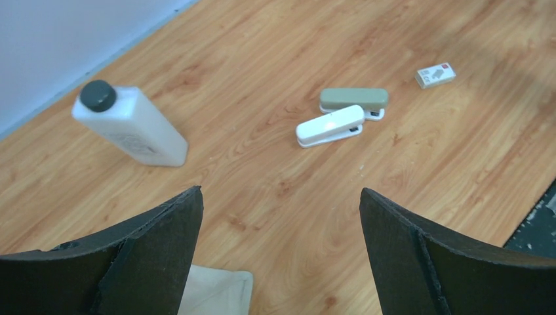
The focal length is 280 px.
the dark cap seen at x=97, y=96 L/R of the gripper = Left.
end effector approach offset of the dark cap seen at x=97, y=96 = 16.8cm.
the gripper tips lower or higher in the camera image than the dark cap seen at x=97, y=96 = Lower.
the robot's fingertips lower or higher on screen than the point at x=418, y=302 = Higher.
